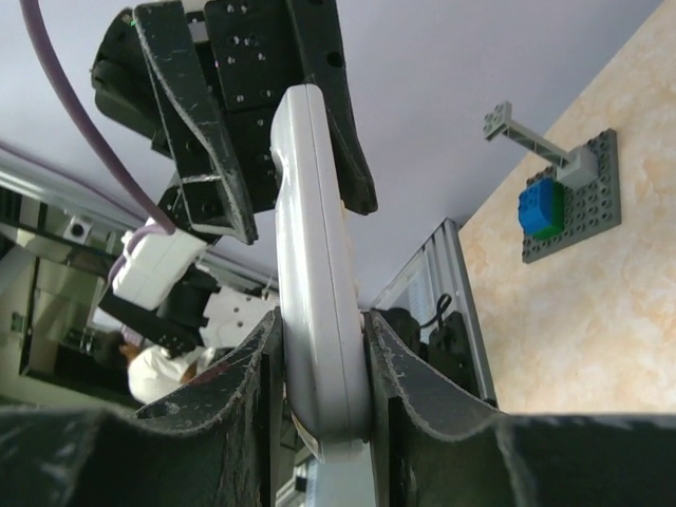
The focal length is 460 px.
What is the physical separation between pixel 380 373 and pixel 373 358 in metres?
0.01

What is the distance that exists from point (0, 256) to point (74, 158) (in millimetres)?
4046

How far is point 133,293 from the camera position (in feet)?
1.60

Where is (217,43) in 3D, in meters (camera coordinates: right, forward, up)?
(-0.055, 0.207, 0.095)

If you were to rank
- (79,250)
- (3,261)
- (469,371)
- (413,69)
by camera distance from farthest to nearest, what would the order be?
(3,261) > (79,250) > (413,69) > (469,371)

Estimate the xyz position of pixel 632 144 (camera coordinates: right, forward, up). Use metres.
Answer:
(0.316, 0.486, 0.118)

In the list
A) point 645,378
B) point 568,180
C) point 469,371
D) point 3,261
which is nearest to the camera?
point 645,378

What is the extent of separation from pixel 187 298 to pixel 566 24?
0.59 meters

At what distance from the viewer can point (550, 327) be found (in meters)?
0.49

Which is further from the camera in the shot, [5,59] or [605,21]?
[5,59]

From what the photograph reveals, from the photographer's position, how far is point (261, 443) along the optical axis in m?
0.08

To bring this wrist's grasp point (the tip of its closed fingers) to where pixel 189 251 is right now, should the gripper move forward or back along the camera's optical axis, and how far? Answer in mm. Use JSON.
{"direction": "forward", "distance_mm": 278}

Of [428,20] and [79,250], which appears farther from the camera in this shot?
[79,250]

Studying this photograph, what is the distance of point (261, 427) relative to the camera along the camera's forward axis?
0.276 feet

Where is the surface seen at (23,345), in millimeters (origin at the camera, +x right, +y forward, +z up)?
(-2703, 3892, -795)

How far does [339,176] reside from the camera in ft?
0.57

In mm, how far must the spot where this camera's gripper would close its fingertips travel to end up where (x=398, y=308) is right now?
427

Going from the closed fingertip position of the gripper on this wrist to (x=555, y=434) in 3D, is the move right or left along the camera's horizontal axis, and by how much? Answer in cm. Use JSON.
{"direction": "right", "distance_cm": 2.0}

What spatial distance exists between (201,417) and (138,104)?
26.8 cm

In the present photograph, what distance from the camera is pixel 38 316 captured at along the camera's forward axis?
12.873ft

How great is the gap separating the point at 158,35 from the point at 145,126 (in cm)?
13.2

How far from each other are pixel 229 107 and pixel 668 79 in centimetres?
49.1

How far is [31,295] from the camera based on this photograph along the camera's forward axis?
12.855ft

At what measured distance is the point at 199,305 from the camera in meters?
0.54

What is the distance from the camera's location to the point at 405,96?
672 millimetres

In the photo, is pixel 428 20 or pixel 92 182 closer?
pixel 428 20

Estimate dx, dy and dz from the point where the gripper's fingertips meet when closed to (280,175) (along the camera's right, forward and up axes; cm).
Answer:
(-1.7, 1.5, 4.9)
